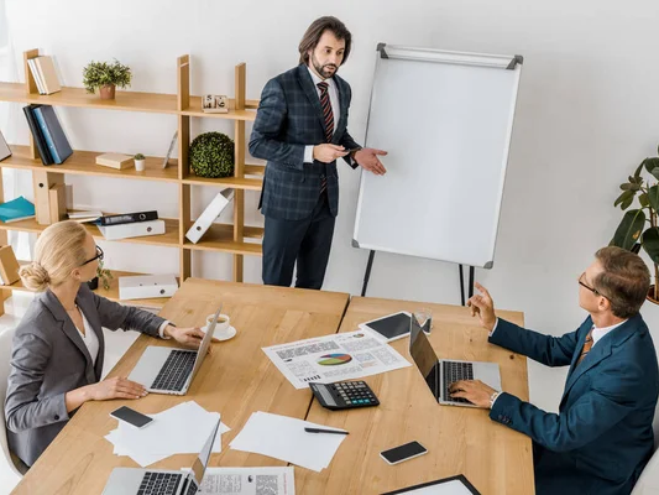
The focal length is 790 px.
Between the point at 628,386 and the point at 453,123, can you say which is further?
the point at 453,123

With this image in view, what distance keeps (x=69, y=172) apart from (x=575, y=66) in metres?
2.77

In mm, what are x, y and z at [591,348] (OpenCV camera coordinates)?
(848, 326, 2551)

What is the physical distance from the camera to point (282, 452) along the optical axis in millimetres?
2275

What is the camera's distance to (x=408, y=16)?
4.17 metres

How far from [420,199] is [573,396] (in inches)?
68.9

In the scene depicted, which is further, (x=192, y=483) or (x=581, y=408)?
(x=581, y=408)

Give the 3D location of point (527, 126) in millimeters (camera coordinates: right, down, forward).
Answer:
(1065, -649, 4243)

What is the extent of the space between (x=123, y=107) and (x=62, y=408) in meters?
2.12

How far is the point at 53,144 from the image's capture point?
435 cm

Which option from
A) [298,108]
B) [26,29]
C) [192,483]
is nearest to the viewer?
[192,483]

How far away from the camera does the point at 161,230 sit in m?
4.56

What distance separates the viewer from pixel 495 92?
390 centimetres

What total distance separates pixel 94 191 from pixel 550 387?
113 inches

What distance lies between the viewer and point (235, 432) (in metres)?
2.35

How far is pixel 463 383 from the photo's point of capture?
257 centimetres

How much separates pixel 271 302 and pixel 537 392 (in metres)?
1.77

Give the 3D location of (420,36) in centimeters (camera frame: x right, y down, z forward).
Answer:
(49, -112, 419)

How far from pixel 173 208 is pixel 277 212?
1.13 metres

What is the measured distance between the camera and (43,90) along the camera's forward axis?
168 inches

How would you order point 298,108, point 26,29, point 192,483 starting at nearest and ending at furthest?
point 192,483 → point 298,108 → point 26,29

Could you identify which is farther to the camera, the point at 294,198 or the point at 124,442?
the point at 294,198

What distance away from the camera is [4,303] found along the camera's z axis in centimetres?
480
